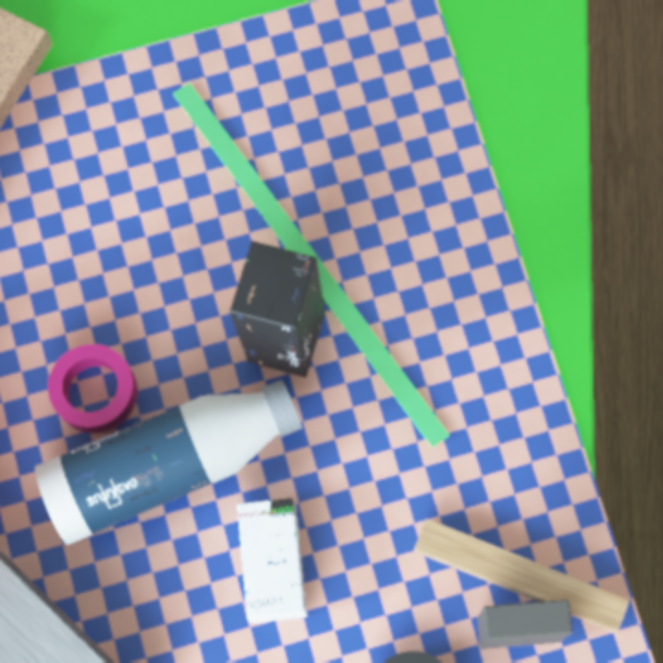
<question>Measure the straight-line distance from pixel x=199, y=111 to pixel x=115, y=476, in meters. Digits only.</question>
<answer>0.240</answer>
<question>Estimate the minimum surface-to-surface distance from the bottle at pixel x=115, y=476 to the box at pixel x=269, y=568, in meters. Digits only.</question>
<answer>0.017</answer>
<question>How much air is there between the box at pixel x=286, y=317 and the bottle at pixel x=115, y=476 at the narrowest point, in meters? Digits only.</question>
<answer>0.010</answer>
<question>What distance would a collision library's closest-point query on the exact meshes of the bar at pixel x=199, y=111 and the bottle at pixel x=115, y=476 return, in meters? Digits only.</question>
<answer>0.052</answer>
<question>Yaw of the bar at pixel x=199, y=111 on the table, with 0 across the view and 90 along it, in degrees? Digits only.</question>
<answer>55</answer>
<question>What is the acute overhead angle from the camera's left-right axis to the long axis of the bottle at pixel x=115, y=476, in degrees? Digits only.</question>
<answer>23</answer>
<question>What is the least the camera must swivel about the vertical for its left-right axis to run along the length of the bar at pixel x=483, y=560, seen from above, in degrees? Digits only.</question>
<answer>23</answer>
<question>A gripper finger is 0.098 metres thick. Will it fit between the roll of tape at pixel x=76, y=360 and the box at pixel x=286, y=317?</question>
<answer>no</answer>
